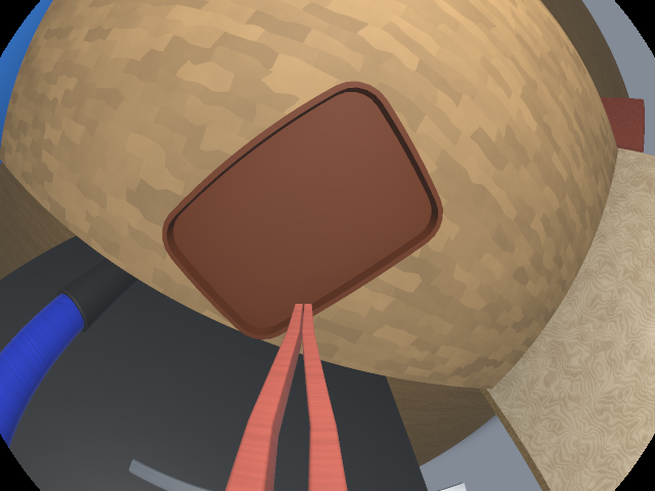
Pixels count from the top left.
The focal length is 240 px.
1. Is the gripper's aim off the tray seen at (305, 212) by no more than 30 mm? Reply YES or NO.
YES
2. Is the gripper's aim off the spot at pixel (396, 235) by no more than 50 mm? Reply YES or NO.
NO
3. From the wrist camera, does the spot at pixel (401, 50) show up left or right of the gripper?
right
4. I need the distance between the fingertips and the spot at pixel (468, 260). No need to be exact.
249 mm
